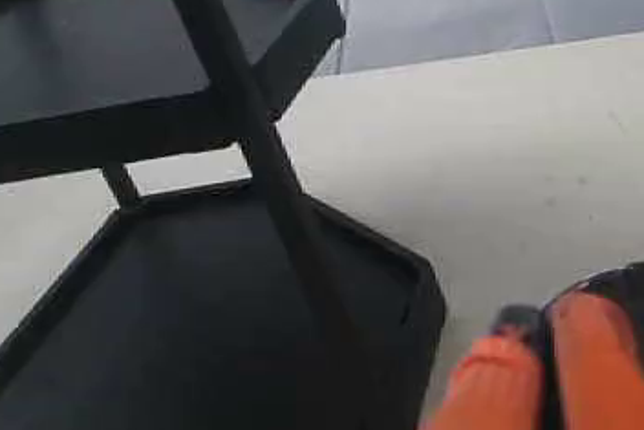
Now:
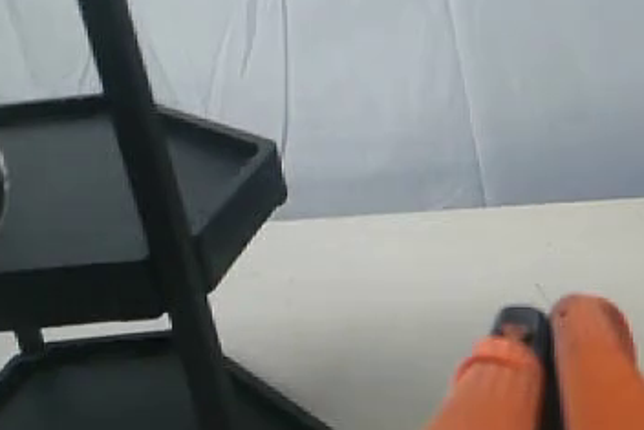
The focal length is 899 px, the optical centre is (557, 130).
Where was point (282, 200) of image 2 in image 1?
[341, 32]
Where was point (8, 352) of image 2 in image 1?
[107, 207]
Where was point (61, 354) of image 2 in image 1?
[157, 206]
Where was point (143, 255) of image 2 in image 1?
[203, 86]
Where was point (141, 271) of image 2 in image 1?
[206, 105]
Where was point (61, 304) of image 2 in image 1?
[133, 141]
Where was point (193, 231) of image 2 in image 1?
[251, 61]
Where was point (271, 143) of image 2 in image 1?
out of view
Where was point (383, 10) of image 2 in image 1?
out of view
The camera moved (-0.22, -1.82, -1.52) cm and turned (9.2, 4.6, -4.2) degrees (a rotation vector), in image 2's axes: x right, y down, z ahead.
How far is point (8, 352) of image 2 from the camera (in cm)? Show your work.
In image 1: (107, 207)
Lens distortion: too large to triangulate
Estimated depth ≈ 63.7 cm
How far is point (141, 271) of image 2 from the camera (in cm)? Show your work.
In image 1: (206, 105)
Lens distortion: small
With the camera's turn undone = (206, 105) rotated by (-9.2, -4.6, 4.2) degrees = (115, 222)
Shift in y = 222 − 271 = -49 px
Pixels from centre = 222 − 130 = 92 px
Depth = (focal length × move down − pixels from centre × move ahead) / shift = (899 × (-1.82) − 92 × (-1.52)) / (-49) = (-1636.18 − (-139.84)) / (-49) = -1496.34 / (-49) = 30.5 cm
